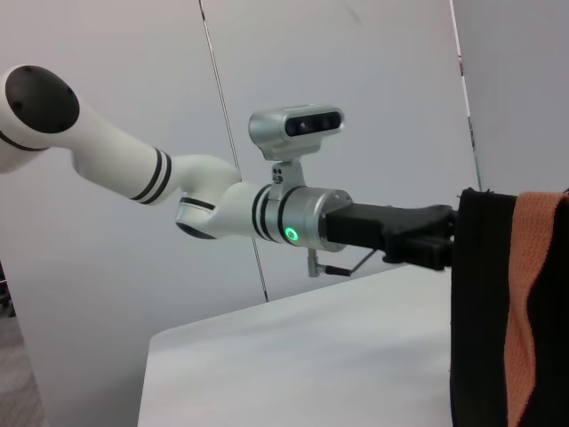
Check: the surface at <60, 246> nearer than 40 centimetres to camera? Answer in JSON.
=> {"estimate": false}
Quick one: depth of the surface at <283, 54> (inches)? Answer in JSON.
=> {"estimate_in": 34.2}
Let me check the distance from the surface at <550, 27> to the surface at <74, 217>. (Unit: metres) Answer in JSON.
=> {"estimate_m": 0.730}
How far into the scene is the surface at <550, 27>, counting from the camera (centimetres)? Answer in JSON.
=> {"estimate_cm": 70.5}
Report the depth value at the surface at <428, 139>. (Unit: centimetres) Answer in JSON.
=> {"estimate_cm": 92.0}
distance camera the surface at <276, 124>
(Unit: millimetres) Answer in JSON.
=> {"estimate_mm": 502}
